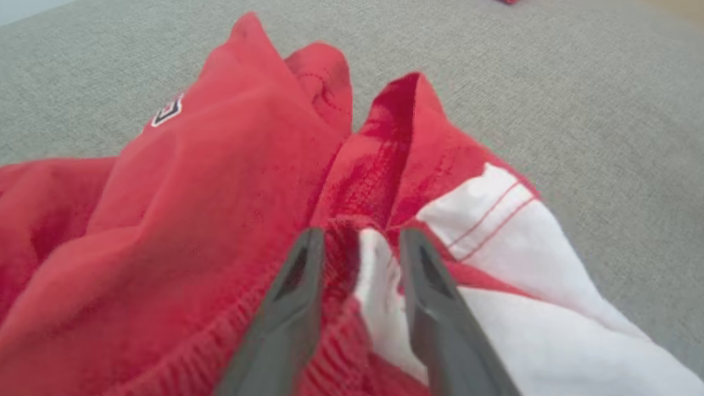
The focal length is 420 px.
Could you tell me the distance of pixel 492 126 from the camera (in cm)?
24.8

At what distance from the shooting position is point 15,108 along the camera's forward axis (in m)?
0.19

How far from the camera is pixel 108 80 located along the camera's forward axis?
0.717 feet

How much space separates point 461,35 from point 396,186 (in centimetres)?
23.2

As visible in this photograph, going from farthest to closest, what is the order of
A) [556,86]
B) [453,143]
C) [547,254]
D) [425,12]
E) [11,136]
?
[425,12]
[556,86]
[11,136]
[453,143]
[547,254]

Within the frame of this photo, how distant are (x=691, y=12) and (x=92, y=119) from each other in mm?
1313

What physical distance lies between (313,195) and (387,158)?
0.03 m

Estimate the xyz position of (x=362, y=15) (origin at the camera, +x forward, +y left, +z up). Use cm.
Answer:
(32.1, -0.8, 13.8)

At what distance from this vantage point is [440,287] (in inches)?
3.40

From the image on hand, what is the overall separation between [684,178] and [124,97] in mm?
323

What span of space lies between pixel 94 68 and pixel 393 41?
0.19 meters

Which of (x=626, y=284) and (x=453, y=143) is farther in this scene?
(x=626, y=284)

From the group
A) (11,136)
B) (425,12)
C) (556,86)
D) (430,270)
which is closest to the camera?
(430,270)

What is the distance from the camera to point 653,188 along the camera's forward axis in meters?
0.24

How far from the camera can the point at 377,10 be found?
0.33 m

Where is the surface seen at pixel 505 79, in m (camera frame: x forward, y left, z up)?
(0.293, -0.107, 0.083)

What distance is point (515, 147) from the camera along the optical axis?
240 mm

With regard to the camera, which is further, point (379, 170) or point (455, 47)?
point (455, 47)

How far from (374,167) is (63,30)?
0.786 feet

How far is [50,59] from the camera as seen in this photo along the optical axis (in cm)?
22.8

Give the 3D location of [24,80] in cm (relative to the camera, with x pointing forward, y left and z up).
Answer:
(21.0, 17.1, 6.2)

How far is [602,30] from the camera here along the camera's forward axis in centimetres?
37.3

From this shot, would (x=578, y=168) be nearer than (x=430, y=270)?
No
